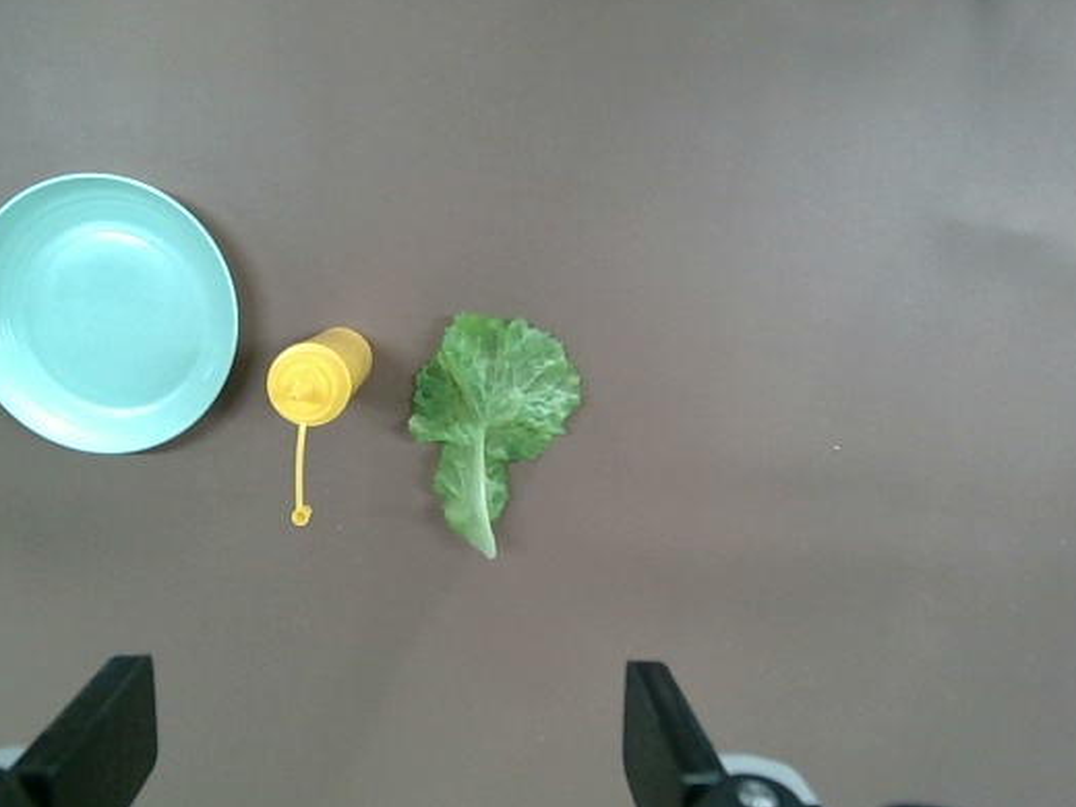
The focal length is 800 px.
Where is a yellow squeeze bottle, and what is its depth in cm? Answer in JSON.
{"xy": [319, 379], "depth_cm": 44.7}
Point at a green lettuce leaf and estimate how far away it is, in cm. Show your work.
Pixel: (495, 406)
Opposite edges: (437, 497), (533, 328)
Size in the image = √((533 − 437)² + (497 − 328)²) = 194 px
Physical size ≈ 14.3 cm
Distance from the camera = focal length × physical size / size in the image = 800 × 14.3 / 194 = 59.0 cm
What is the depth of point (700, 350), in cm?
58.9
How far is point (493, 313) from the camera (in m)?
0.588
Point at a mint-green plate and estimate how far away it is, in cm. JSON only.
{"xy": [100, 309], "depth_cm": 58.9}
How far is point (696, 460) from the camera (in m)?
0.603
